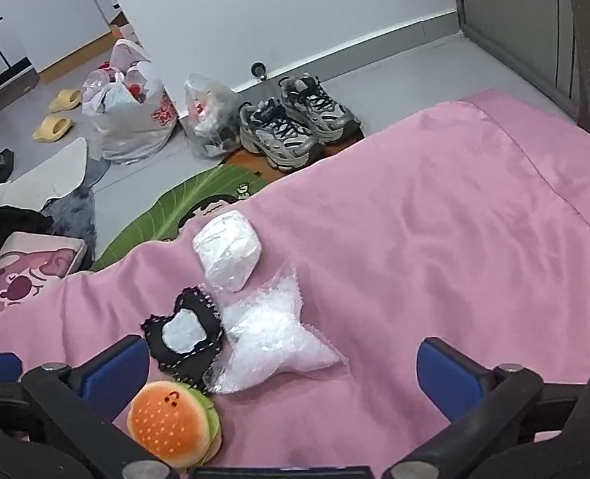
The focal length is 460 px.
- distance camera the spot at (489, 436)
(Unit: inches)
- About 2.6 in from the camera.
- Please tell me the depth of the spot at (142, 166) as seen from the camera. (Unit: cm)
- The spot at (142, 166) sits about 129.5 cm away.
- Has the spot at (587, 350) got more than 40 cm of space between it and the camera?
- no
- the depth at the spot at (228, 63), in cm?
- I'd estimate 120.8 cm.
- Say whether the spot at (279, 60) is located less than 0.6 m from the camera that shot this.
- no
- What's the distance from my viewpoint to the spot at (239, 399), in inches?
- I'd estimate 10.1 in.
